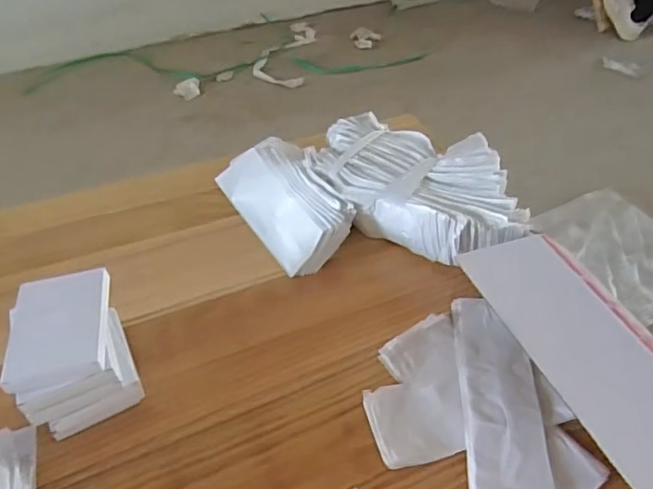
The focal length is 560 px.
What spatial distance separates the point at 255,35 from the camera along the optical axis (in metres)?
2.496

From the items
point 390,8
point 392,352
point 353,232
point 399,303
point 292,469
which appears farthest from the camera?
point 390,8

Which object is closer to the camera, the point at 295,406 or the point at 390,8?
the point at 295,406

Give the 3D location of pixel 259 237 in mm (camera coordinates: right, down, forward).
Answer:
(-97, -10, 822)

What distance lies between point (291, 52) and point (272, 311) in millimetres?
1877

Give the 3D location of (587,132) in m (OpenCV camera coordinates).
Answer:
(1.132, -0.488, 2.352)

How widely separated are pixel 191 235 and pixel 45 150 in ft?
6.025

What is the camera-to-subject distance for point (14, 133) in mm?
2310

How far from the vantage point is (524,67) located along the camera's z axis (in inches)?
92.68

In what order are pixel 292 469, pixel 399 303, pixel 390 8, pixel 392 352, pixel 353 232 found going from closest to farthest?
1. pixel 292 469
2. pixel 392 352
3. pixel 399 303
4. pixel 353 232
5. pixel 390 8

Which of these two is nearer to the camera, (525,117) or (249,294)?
(249,294)

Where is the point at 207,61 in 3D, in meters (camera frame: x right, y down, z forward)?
(-0.528, -0.820, 2.545)

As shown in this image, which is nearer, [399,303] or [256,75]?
[399,303]

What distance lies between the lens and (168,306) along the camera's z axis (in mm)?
737

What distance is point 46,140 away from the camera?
2388mm

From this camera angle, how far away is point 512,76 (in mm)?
2355

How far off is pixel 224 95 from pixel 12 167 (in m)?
0.917

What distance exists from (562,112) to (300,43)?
1.181 m

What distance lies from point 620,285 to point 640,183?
0.964 meters

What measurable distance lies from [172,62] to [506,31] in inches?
56.89

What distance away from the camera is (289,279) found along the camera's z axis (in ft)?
2.457

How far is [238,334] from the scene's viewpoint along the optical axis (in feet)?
2.261

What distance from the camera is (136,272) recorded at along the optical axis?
2.670 ft
